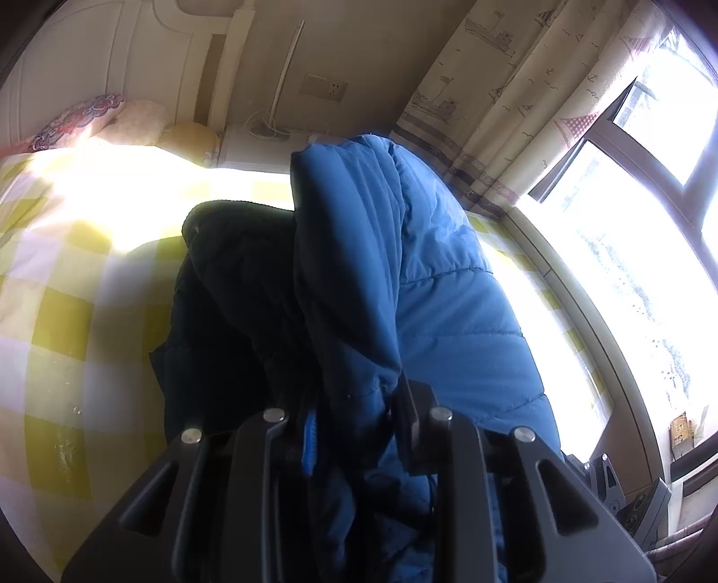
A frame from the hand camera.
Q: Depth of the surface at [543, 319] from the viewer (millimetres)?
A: It's about 446 mm away.
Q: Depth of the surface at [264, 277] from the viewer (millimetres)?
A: It's about 133 mm away.
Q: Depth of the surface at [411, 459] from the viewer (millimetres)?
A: It's about 72 mm away.
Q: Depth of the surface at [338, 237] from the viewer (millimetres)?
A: It's about 105 mm away.
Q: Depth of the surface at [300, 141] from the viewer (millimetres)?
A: It's about 868 mm away.
